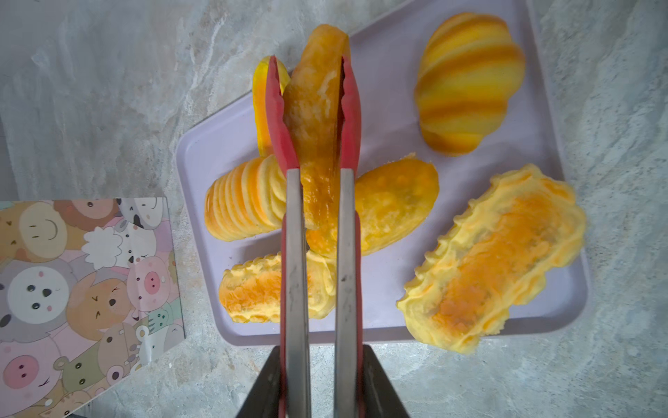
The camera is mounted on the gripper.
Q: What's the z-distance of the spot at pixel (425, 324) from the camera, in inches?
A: Depth: 7.2 inches.
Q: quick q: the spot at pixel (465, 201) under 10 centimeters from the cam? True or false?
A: false
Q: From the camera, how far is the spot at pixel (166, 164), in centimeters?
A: The camera is 34.1 centimeters from the spot at pixel (166, 164).
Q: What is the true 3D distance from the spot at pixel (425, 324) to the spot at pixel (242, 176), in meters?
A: I get 0.188 meters.
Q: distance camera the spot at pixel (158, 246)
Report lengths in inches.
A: The depth is 13.6 inches.
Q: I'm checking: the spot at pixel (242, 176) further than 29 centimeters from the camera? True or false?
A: false
